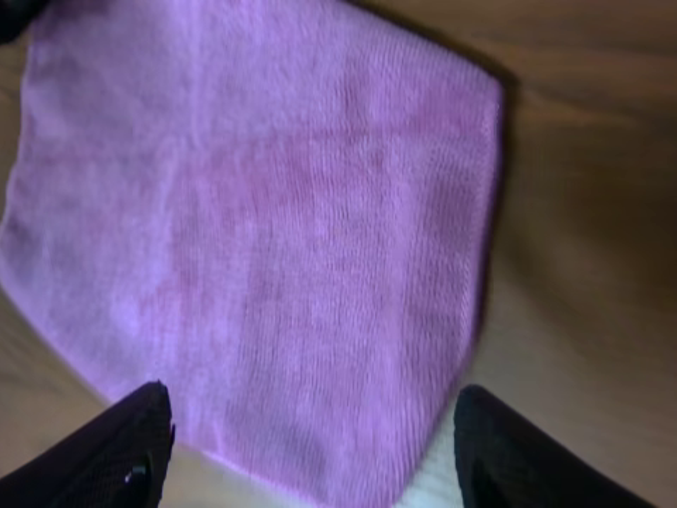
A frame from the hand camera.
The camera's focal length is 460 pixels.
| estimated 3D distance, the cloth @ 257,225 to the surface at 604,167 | 0.135 m. |
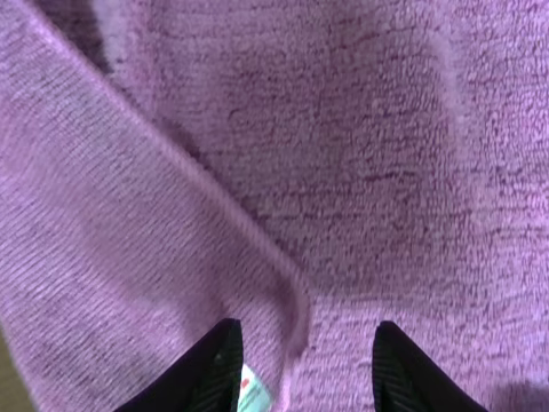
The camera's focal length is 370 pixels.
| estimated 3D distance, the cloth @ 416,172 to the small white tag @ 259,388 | 0.090 m. |
